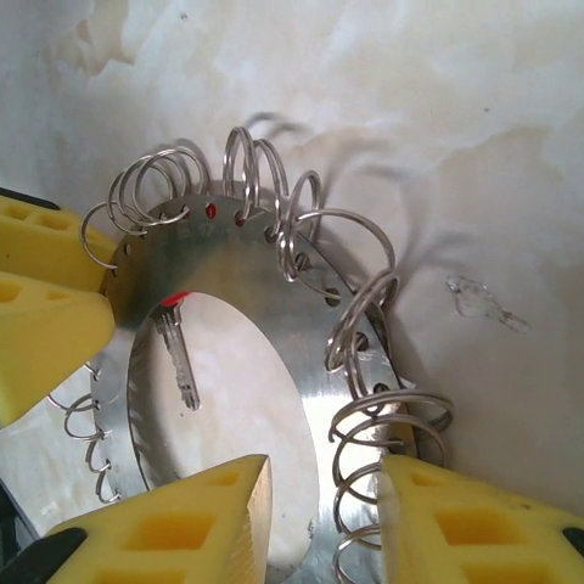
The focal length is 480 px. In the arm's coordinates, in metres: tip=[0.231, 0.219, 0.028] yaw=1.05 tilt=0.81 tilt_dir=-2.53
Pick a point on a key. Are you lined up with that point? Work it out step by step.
Key: at (167, 313)
Where the gripper would land if lowered vertically: (371, 453)
Error right in the picture ≈ -0.081 m
Error up in the picture ≈ 0.021 m
Picture right, in the arm's axes = (cos(yaw), sin(yaw)) = (cos(1.05), sin(1.05)) = (0.498, 0.867)
Picture up, in the arm's axes = (-sin(yaw), cos(yaw)) = (-0.867, 0.498)
Move = error right * picture right + error up * picture up = -0.081 * (0.498, 0.867) + 0.021 * (-0.867, 0.498) = (-0.059, -0.060) m
Target = tip + move = (0.231, 0.219) + (-0.059, -0.060) = (0.172, 0.159) m
Length of the move = sqrt((-0.059)^2 + (-0.060)^2) = 0.084 m
Lined up (within 0.02 m)? 0.084 >= 0.02, so no
